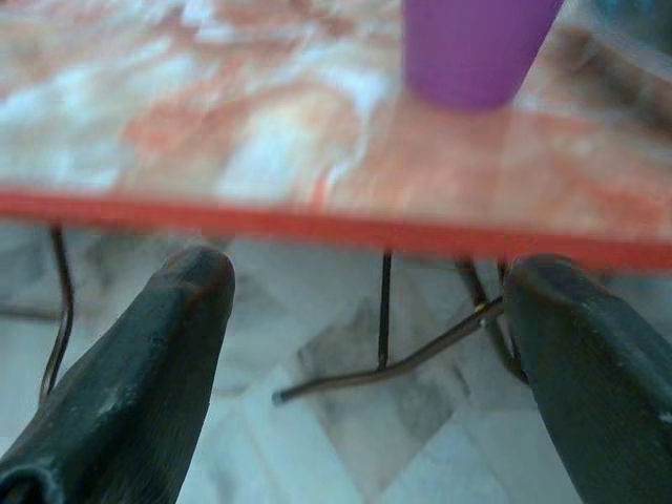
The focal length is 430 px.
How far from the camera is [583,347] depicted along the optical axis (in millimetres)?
71

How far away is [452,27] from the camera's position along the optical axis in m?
0.166

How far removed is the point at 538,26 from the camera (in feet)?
0.543

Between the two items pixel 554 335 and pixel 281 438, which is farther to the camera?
pixel 281 438

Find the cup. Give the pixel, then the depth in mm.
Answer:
(477, 47), 169 mm

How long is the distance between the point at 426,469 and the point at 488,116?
28.44 inches

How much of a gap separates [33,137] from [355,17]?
0.658 ft

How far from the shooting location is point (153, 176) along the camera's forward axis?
171 mm

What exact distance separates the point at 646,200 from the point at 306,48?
0.190m

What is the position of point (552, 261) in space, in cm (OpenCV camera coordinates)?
(4.7, 0.3, 9.3)

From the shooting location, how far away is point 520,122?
0.196m

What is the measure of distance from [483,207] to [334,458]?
2.381 feet

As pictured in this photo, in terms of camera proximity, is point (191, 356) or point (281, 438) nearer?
point (191, 356)

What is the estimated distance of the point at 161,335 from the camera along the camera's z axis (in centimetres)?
6.6

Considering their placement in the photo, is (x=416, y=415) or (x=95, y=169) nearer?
(x=95, y=169)

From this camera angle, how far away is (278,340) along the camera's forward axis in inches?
36.08

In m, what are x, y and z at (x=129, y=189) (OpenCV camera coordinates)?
(-0.085, -0.023, 0.166)

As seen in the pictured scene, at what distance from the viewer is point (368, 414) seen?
815mm
